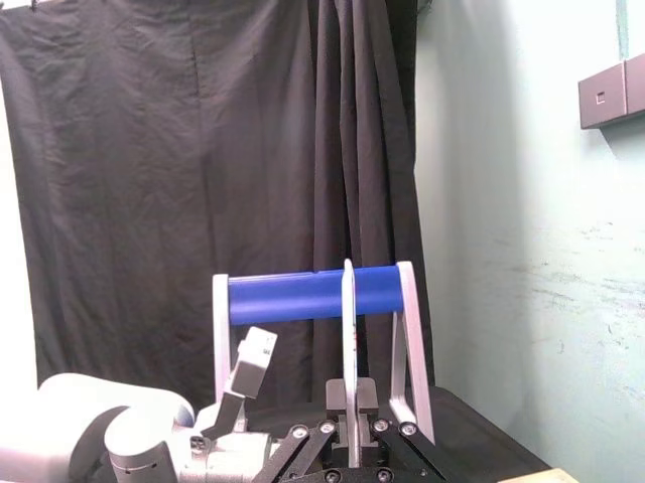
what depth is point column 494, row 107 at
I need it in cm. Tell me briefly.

It's roughly 99 cm from the lens.

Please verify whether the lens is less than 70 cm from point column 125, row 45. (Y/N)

N.

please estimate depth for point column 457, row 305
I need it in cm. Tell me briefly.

I'd say 125 cm.

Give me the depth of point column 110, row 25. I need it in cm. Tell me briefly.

I'd estimate 127 cm.

